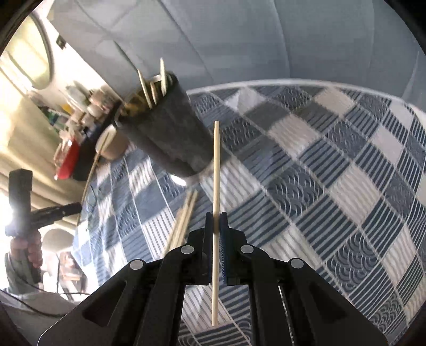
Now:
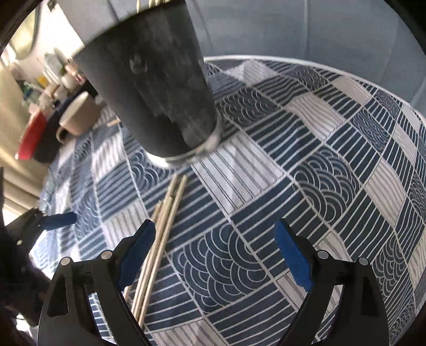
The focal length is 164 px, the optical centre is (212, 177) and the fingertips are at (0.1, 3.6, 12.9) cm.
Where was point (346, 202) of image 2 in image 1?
[307, 204]
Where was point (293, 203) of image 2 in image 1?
[265, 206]
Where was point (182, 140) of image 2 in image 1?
[191, 169]
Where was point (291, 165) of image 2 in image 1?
[266, 180]
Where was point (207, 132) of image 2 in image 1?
[207, 161]
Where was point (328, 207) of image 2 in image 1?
[292, 208]
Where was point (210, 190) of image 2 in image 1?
[211, 199]
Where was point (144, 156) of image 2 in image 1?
[168, 176]
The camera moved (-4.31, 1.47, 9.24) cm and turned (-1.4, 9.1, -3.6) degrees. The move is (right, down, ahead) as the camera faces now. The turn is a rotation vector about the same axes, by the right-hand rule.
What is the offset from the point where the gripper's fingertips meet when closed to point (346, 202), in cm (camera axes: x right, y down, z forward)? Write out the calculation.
Match in image 1: (307, 204)
Lens distortion: too large to triangulate
Depth ≈ 13.0 cm
Right of the camera ≈ 14.3 cm
Down from the camera ≈ 2.8 cm
From the fingertips = (right, down, depth) − fingertips = (14.3, 2.8, 13.0) − (0.1, 3.6, 12.9) = (14.2, -0.8, 0.1) cm
Would the fingertips close on that exact spot? no
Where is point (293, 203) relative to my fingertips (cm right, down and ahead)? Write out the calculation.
Match in image 1: (265, 206)
Lens distortion: too large to triangulate
Depth ≈ 14.7 cm
Right of the camera ≈ 8.0 cm
Down from the camera ≈ 2.6 cm
From the fingertips = (right, down, depth) − fingertips = (8.0, 2.6, 14.7) − (0.1, 3.6, 12.9) = (7.9, -1.0, 1.8) cm
Would the fingertips close on that exact spot? no
